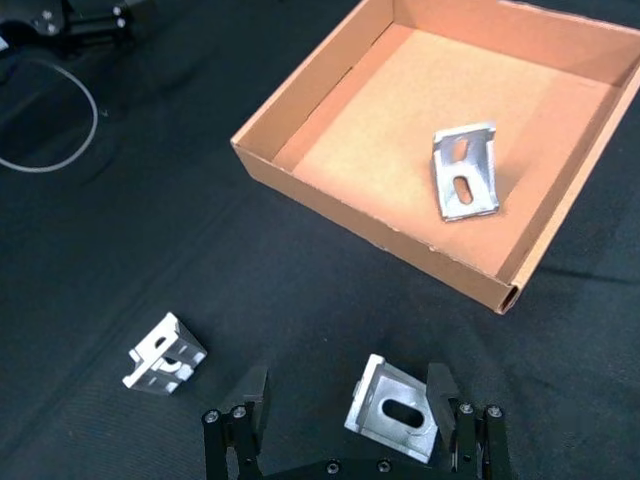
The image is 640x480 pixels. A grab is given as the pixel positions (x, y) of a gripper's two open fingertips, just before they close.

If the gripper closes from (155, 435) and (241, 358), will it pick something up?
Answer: No

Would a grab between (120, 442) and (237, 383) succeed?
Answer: No

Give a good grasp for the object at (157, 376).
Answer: [[122, 405], [222, 317]]

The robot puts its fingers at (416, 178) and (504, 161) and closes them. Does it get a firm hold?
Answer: Yes

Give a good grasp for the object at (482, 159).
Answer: [[415, 179], [506, 164]]

